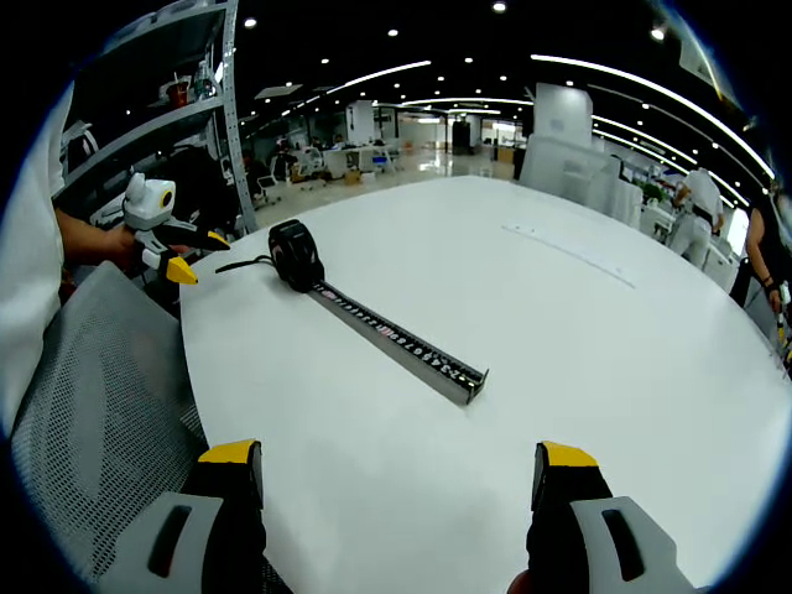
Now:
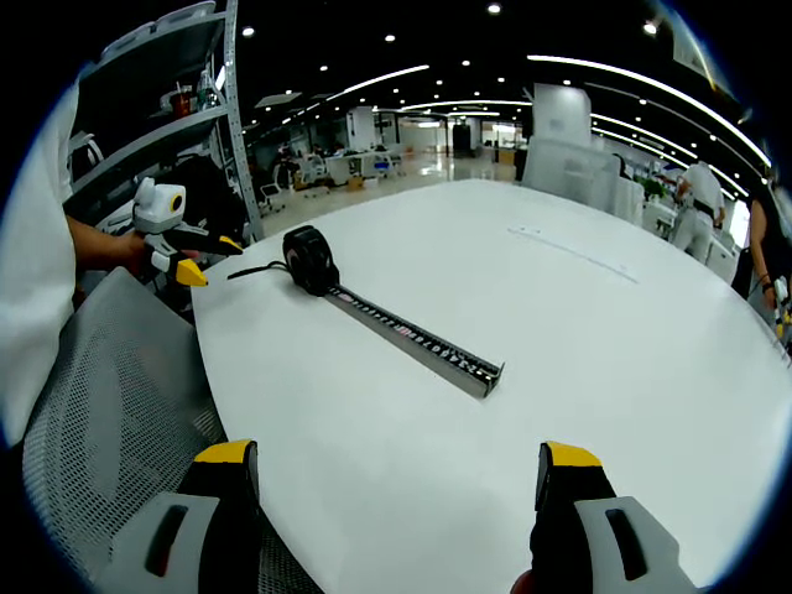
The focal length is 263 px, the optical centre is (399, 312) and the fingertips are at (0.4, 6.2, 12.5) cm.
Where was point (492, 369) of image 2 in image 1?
[476, 375]
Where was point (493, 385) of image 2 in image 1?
[475, 392]
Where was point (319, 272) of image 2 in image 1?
[304, 268]
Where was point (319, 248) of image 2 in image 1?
[304, 243]
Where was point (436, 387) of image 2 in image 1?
[419, 391]
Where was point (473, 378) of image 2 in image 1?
[455, 384]
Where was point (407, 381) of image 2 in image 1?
[387, 385]
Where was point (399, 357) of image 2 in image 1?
[381, 358]
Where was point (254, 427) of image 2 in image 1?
[235, 425]
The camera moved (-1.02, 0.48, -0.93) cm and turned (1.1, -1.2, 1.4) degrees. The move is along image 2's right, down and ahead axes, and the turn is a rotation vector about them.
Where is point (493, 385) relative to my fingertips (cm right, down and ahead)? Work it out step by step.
Match in image 1: (475, 392)
Lens distortion: small
Corrected for the turn = (475, 392) rotated by (-1.1, 1.2, -1.4) degrees = (484, 396)
Disparity in y = 396 - 385 = 11 px
Pixels from centre = 396 - 312 = 84 px
Depth = (focal length * move down - pixels from centre * move ahead) / disparity = (263 * 0.48 - 84 * (-0.93)) / 11 = (126.24 - (-78.12)) / 11 = 204.36 / 11 = 18.6 cm
Right of the camera ≈ 7.1 cm
Down from the camera ≈ 5.6 cm
From the fingertips = (right, down, depth) - fingertips = (7.1, 5.6, 18.6) - (0.4, 6.2, 12.5) = (6.7, -0.6, 6.1) cm
Between the fingers? no
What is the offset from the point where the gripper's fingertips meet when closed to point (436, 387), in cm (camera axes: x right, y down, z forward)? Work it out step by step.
Match in image 1: (419, 391)
Lens distortion: small
Corrected for the turn = (419, 391) rotated by (-1.1, 1.2, -1.4) degrees = (427, 396)
Disparity in x = 427 - 436 = -9 px, too small to triangulate
Depth ≈ 20.8 cm
Right of the camera ≈ 3.0 cm
Down from the camera ≈ 6.2 cm
From the fingertips = (right, down, depth) - fingertips = (3.0, 6.2, 20.8) - (0.4, 6.2, 12.5) = (2.6, 0.0, 8.3) cm
Between the fingers? no
